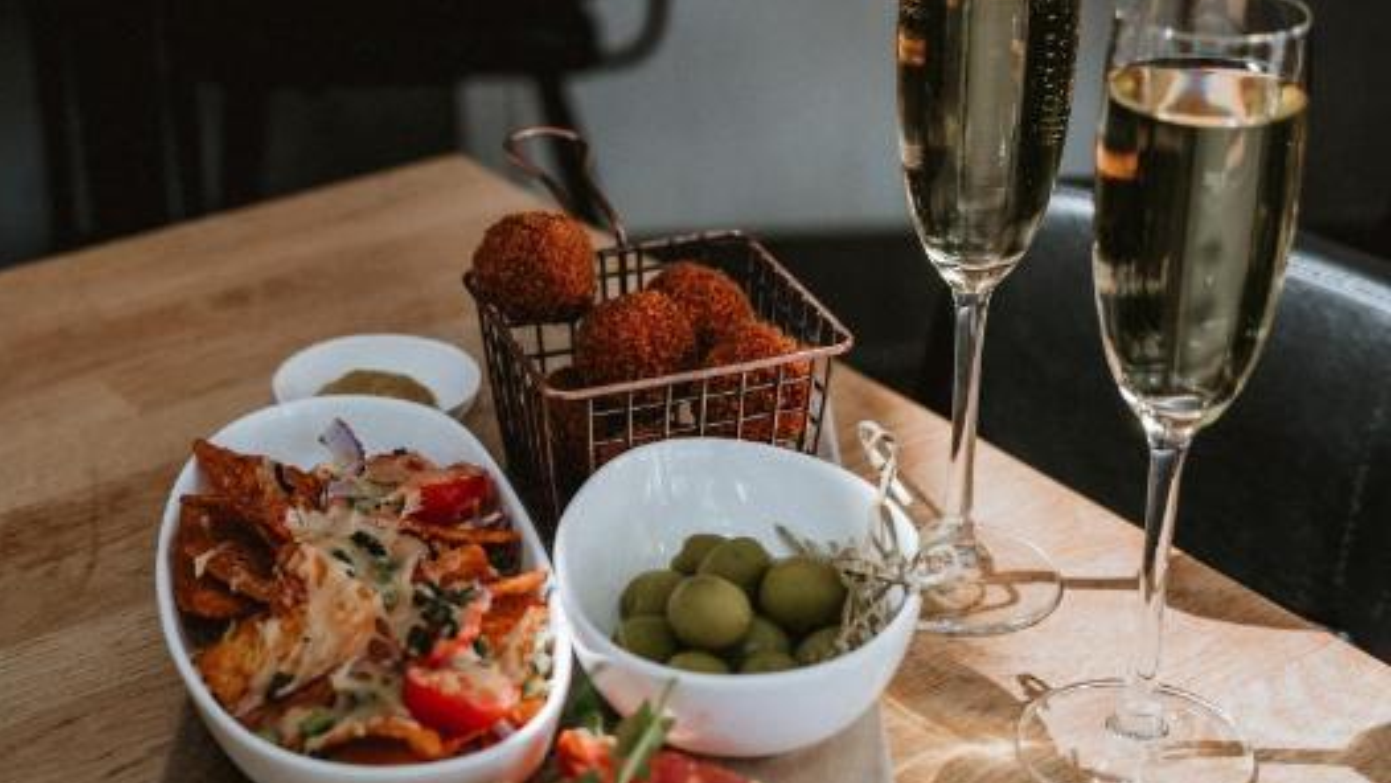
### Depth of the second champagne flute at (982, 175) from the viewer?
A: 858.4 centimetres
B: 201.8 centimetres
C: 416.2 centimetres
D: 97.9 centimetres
D

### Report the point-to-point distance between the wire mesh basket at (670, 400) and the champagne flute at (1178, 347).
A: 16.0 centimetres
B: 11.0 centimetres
A

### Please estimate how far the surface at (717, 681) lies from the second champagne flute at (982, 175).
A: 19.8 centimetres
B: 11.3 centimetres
A

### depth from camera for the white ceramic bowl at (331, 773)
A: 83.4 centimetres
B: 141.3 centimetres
A

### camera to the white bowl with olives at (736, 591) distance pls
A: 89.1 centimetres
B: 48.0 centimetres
A

